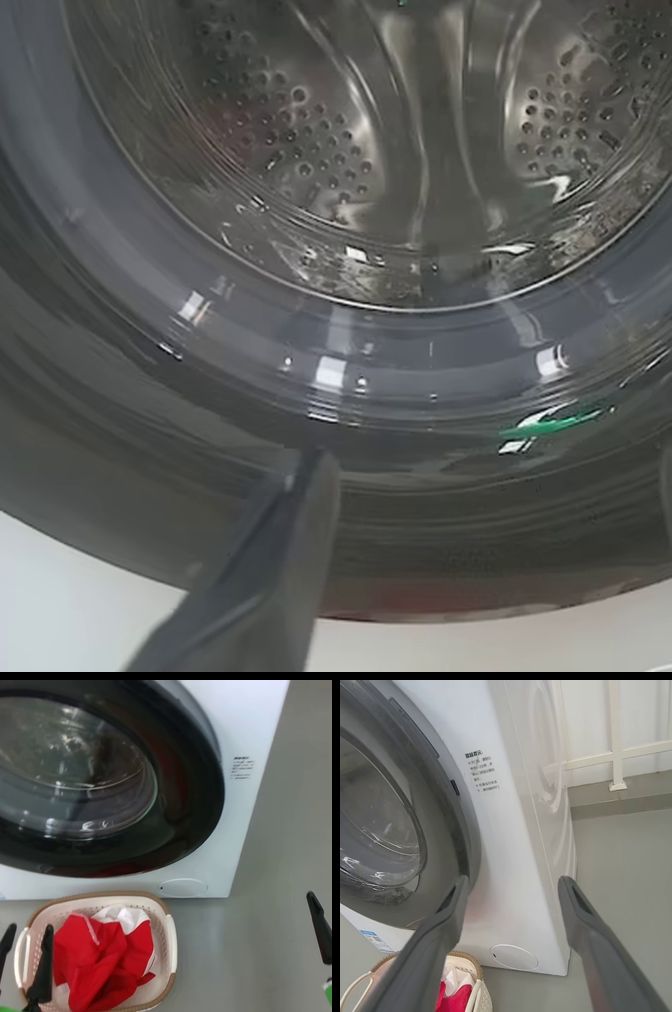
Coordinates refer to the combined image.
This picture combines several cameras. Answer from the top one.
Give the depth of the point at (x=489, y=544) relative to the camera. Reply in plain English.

The z-distance from the camera to the point at (x=489, y=544) is 377 mm.

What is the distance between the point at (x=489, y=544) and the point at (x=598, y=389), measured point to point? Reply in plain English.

Measured in 3D, the distance from the point at (x=489, y=544) to the point at (x=598, y=389) is 89 mm.

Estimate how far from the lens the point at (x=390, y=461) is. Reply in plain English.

In this image, the depth of the point at (x=390, y=461) is roughly 373 mm.

